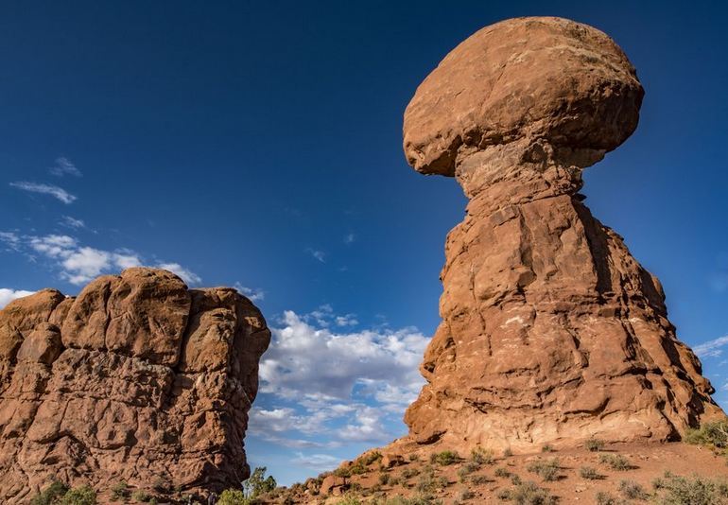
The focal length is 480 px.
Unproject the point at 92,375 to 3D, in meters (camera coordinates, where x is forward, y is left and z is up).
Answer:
(28.20, 15.90, -7.22)

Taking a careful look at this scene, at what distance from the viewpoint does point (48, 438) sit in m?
26.2

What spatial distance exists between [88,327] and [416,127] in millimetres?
23251

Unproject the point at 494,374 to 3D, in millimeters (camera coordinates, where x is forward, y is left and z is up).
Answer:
(18766, -5059, -4765)

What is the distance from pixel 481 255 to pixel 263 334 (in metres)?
18.4

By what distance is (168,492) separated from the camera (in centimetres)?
2492

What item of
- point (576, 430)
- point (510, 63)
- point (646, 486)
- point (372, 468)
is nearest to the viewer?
point (646, 486)

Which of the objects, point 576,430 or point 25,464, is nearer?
point 576,430

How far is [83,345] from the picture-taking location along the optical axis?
29203 millimetres

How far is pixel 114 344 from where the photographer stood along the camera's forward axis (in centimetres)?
2914

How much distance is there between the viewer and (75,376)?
28.2m

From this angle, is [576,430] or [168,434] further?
[168,434]

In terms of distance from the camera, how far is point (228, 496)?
20578mm

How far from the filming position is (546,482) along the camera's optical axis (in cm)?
1441

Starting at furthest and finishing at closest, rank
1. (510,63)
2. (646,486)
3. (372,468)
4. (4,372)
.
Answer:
1. (4,372)
2. (510,63)
3. (372,468)
4. (646,486)

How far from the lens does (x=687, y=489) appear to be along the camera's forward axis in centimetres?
1152

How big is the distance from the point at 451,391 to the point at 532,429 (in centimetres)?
430

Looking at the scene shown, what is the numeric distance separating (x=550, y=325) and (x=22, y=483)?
27407mm

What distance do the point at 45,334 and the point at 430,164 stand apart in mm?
25324

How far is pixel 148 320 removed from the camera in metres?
30.3

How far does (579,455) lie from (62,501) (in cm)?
2314

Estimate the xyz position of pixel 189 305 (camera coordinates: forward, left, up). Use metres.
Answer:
(31.38, 11.35, -3.48)

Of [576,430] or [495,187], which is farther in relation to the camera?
[495,187]
